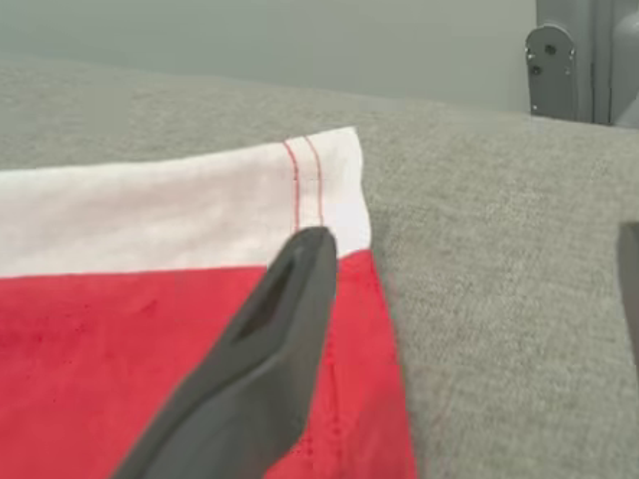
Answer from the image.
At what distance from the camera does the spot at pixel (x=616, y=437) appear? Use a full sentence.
The spot at pixel (x=616, y=437) has a depth from the camera of 10.6 cm.
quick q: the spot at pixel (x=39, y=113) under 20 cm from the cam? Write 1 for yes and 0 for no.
0
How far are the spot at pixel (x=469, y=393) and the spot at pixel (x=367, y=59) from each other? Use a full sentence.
The vector from the spot at pixel (x=469, y=393) to the spot at pixel (x=367, y=59) has a length of 44.1 cm.
